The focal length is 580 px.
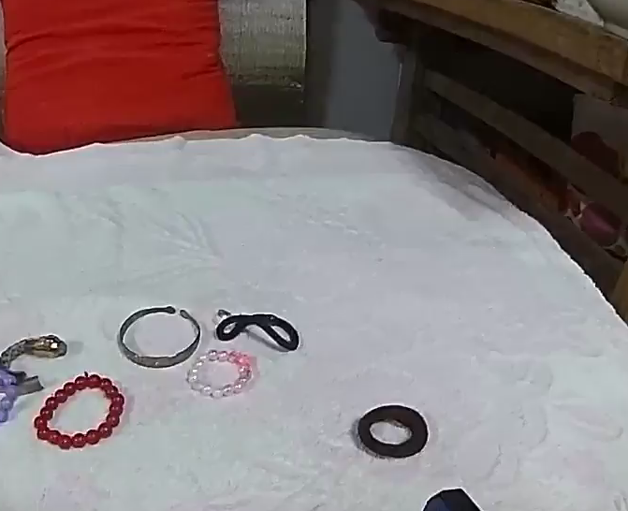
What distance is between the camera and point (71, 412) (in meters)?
0.36

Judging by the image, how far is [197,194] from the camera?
65.7cm

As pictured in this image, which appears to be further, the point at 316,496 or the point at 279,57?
the point at 279,57

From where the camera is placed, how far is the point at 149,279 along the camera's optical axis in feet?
1.63

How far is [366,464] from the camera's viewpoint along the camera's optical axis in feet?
1.15

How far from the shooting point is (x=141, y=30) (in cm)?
93.9

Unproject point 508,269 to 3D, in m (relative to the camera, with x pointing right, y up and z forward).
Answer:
(0.205, -0.010, 0.581)

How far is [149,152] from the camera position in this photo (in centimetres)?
76.3

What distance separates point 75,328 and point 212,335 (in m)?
0.11

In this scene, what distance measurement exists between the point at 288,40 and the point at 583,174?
25.46 inches

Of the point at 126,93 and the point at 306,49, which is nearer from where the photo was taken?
the point at 126,93

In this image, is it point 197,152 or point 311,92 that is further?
point 311,92

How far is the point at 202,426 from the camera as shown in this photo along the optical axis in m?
0.36

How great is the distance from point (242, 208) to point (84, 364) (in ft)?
0.93

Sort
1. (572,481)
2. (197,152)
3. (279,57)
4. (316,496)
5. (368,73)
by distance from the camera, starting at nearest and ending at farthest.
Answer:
(316,496)
(572,481)
(197,152)
(279,57)
(368,73)

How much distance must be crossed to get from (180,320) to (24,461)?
0.17 m

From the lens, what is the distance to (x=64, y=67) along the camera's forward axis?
889mm

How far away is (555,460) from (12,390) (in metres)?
0.39

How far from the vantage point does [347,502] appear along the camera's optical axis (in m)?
0.33

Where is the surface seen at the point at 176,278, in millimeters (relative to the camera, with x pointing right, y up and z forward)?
(-122, -20, 501)

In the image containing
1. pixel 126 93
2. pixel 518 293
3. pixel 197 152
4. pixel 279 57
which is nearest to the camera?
pixel 518 293

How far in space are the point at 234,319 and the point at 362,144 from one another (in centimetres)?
48.0

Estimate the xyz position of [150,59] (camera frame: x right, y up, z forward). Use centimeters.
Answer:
(-26.6, 34.5, 92.9)
